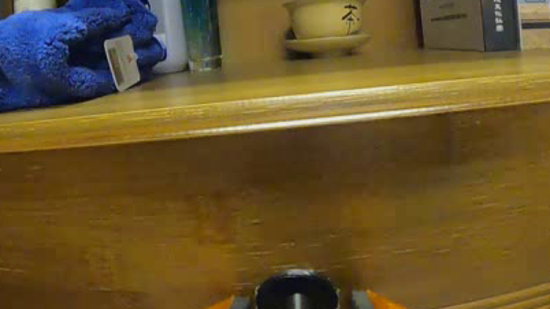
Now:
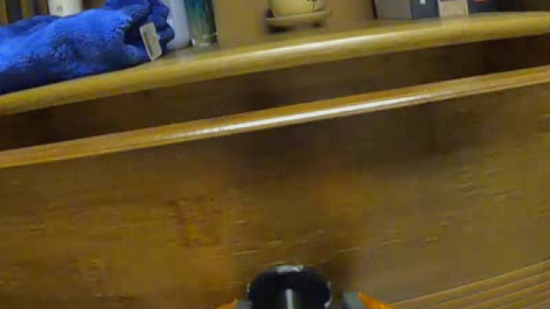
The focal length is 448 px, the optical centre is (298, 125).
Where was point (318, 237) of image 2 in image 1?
moved
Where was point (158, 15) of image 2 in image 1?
[140, 26]
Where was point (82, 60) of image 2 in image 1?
[10, 86]
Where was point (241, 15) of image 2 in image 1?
[255, 34]
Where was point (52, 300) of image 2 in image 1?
moved
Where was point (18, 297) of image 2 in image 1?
moved
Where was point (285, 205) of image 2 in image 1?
moved
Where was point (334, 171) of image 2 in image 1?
moved
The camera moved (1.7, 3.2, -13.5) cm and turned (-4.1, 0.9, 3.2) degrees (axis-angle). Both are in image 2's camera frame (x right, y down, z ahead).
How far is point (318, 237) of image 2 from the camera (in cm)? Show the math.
Same point in image 1: it moved, so can't triangulate
Depth ≈ 14.1 cm
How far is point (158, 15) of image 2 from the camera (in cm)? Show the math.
Same point in image 1: (140, 26)
Lens distortion: too large to triangulate
Depth ≈ 44.6 cm
